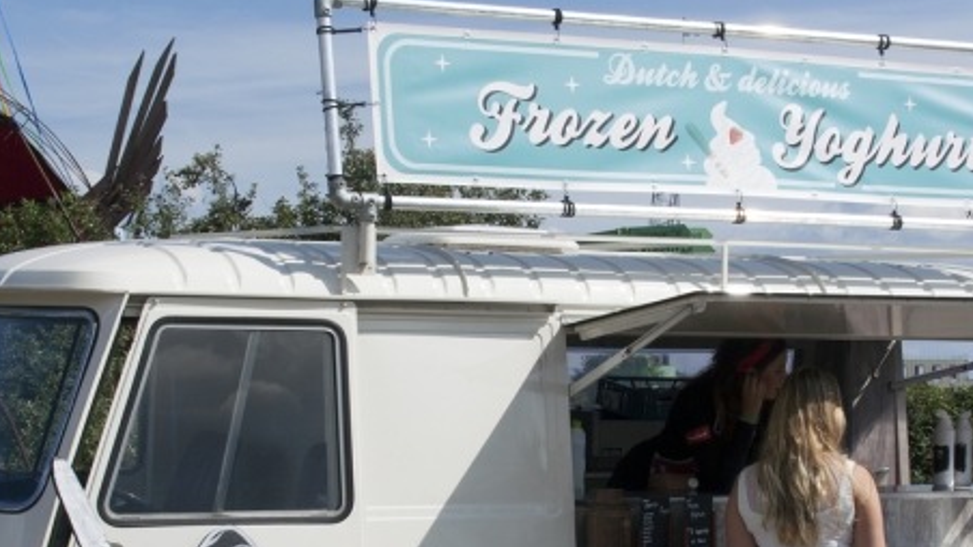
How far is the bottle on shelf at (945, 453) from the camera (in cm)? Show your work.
Endpoints: (945, 410), (944, 490)
Actual span ≈ 30.9 cm
Span in pixels = √((945 - 944)² + (490 - 410)²) = 80 px
Focal length ≈ 2000 px
Distance from the camera = focal length · actual span / span in pixels = 2000 · 30.9 / 80 = 772.5 cm
